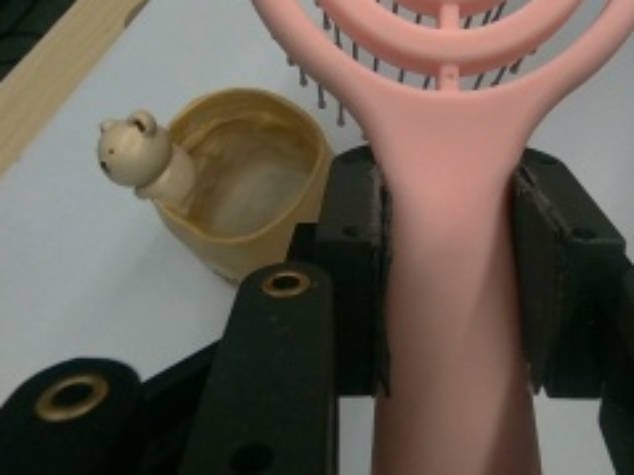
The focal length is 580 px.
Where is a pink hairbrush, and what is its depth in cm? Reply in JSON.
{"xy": [415, 49], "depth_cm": 8.3}
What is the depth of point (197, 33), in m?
0.393
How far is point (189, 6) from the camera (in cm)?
41.1
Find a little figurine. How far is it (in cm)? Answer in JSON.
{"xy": [147, 163], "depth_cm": 21.1}
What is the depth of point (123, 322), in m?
0.281
